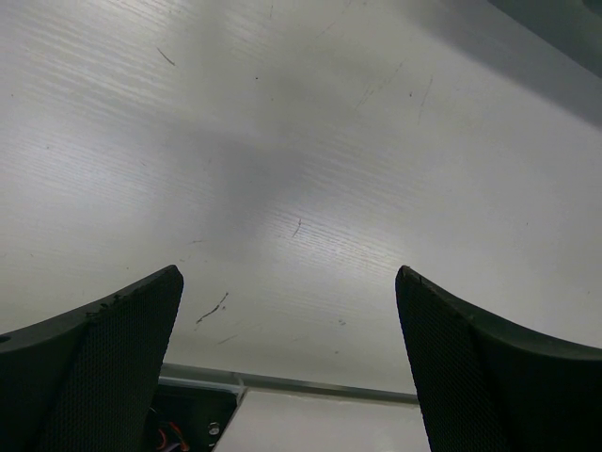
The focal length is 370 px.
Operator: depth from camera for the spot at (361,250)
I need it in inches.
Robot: about 12.6 in
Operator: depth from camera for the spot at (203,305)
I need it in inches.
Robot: about 12.2 in
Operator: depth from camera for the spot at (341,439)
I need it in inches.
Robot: about 17.5 in
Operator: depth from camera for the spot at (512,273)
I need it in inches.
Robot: about 14.9 in
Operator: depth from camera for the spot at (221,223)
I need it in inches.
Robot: about 10.9 in
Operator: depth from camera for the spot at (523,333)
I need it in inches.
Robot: about 3.2 in
